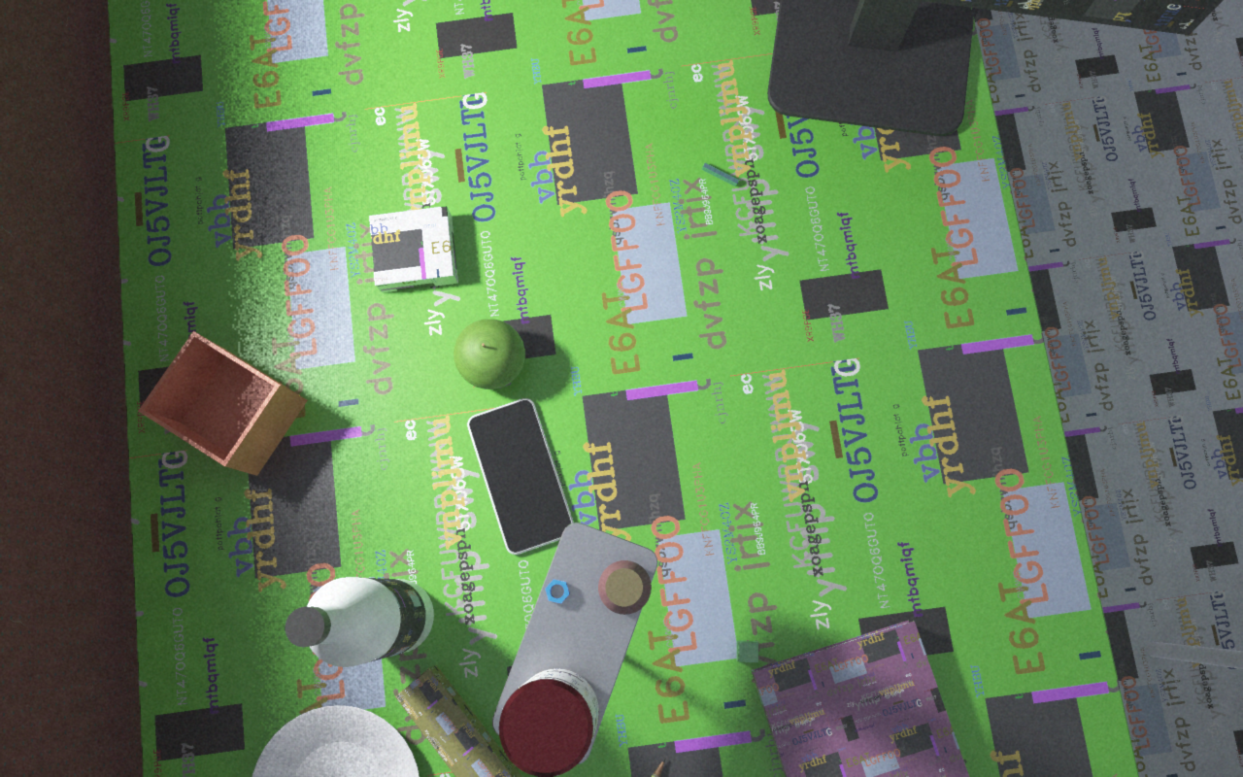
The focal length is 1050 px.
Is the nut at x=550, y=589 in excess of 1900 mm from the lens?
no
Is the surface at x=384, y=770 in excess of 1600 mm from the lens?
no
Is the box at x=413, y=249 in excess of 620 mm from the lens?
yes
